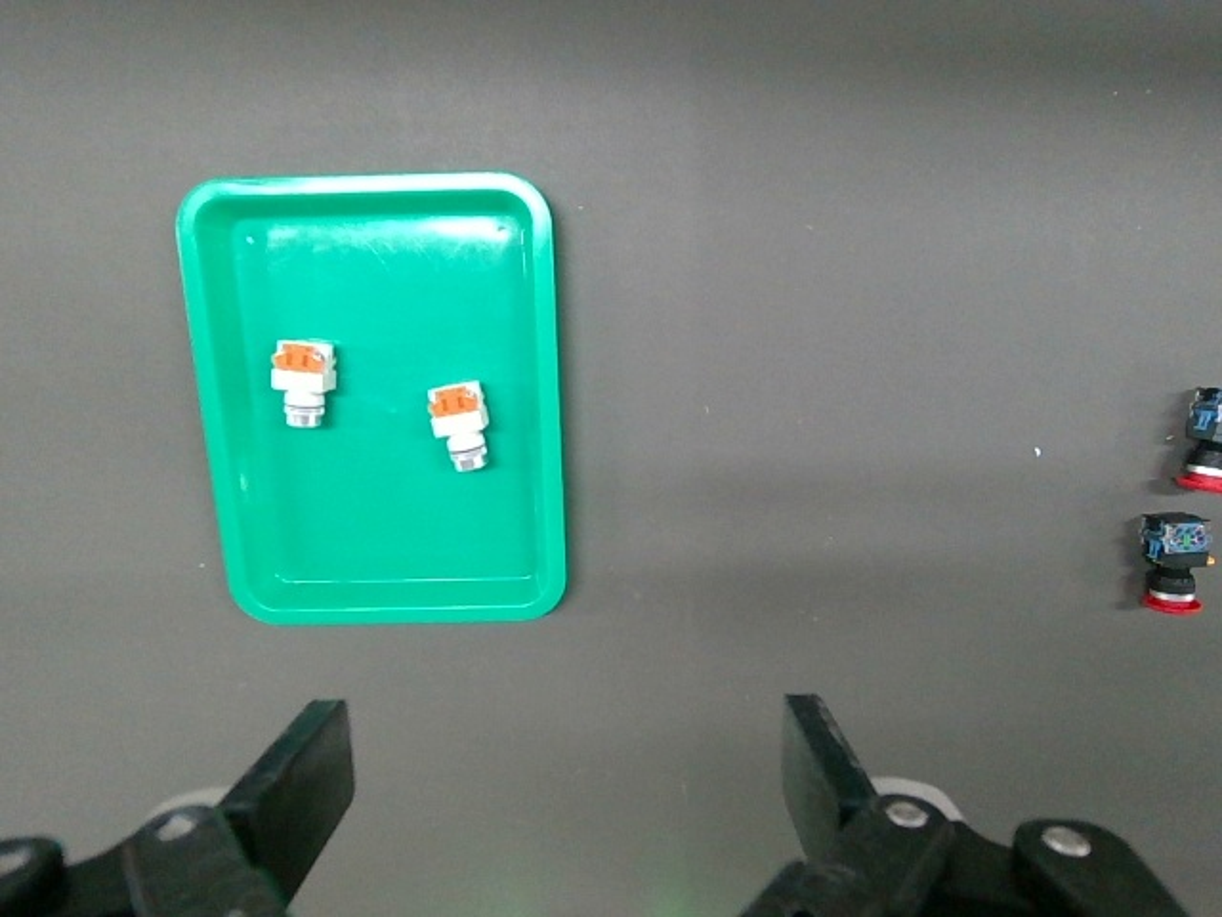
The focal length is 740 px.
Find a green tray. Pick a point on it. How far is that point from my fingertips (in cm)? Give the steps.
Where the fingertips would meet: pixel (570, 746), depth: about 16.4 cm
Green tray: pixel (350, 520), depth: about 59.0 cm
Ahead = object depth - fingertip depth = 59.0 - 16.4 = 42.6 cm
Right of the fingertips: about -20.3 cm
Down from the fingertips: about -1.9 cm
Straight-line distance = sqrt(ahead^2 + right^2 + down^2) = sqrt(42.6^2 + (-20.3)^2 + (-1.9)^2) = 47.2 cm
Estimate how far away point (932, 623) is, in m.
0.61
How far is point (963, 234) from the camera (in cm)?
53.9
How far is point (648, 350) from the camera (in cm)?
56.0
